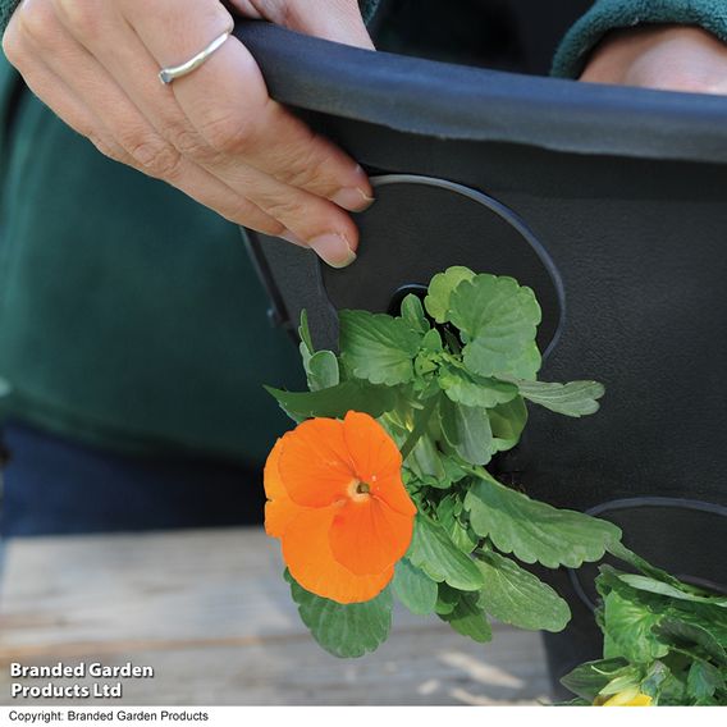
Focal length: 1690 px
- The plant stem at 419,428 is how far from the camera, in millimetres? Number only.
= 407
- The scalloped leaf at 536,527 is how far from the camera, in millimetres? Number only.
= 401
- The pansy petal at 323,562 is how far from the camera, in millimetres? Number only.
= 394
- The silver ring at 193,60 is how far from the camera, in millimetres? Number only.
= 403
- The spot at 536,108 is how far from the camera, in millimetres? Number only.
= 363
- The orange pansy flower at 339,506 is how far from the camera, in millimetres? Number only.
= 394
